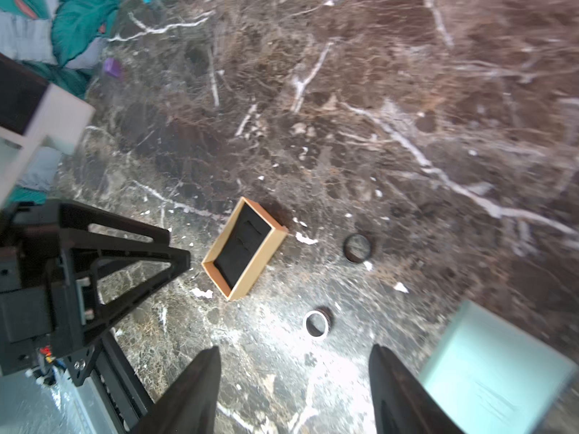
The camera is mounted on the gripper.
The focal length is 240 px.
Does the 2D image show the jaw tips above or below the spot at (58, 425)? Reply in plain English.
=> The jaw tips appear above the spot at (58, 425) in the 2D image.
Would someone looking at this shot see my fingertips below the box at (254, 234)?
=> Yes.
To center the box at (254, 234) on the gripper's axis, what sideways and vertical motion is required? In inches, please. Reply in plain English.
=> To line the gripper up with the box at (254, 234) in its own frame, it should move 1.4 in to the left and 0.9 in down.
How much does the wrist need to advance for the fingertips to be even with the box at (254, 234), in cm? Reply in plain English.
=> Along the tool axis, the box at (254, 234) sits beyond the tool tip by 13.6 cm.
